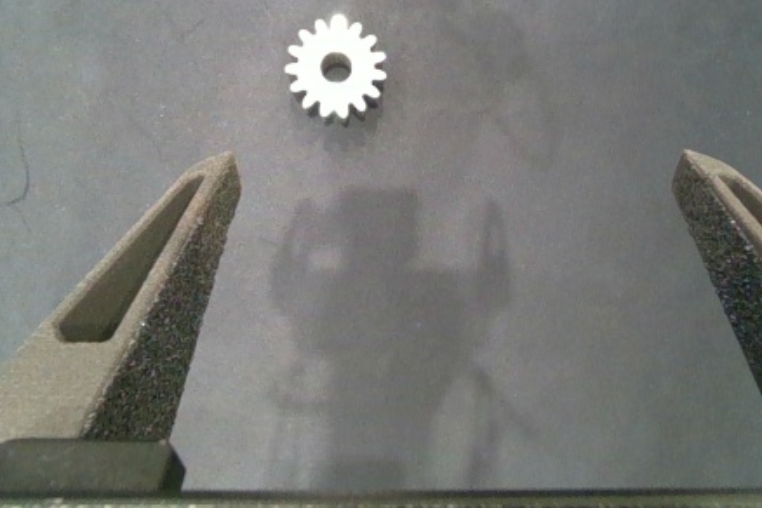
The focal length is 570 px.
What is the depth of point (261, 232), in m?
0.308
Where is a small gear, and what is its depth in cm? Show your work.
Location: (333, 53)
Endpoints: (300, 37), (369, 98)
Apparent size = √((369 − 300)² + (98 − 37)²) = 92 px
Actual size ≈ 4.6 cm
Distance = focal length × actual size / apparent size = 570 × 4.6 / 92 = 28.5 cm
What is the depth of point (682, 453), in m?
0.336
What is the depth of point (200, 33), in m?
0.303
